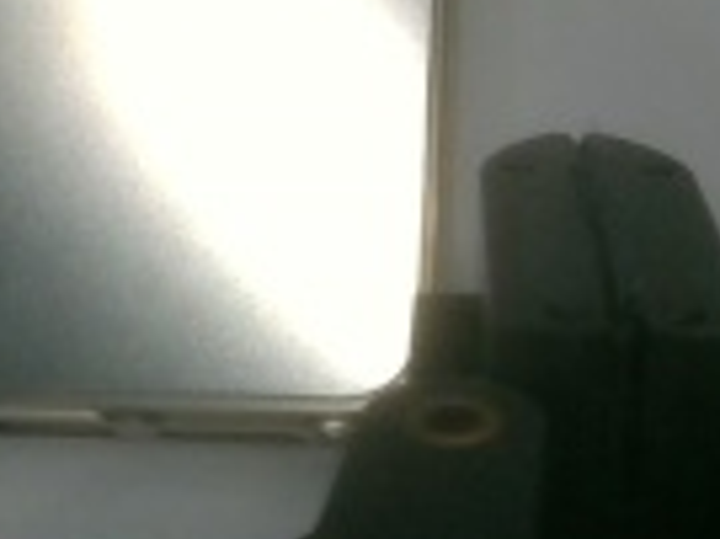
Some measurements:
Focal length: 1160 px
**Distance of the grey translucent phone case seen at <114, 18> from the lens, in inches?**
about 5.7 in

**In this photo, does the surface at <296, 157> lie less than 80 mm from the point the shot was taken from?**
no

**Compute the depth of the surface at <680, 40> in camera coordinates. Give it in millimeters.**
about 139 mm

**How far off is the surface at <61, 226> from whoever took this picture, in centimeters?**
about 13.5 cm

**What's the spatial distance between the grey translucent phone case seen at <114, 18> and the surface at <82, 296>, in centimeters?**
about 3.6 cm

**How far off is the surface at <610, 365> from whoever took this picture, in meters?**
about 0.075 m

